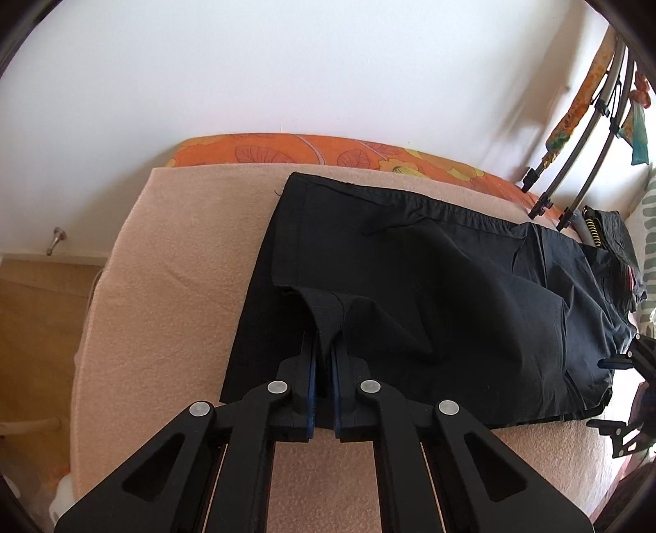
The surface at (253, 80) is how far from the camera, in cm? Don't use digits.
Twenty-five centimetres.

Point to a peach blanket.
(172, 263)

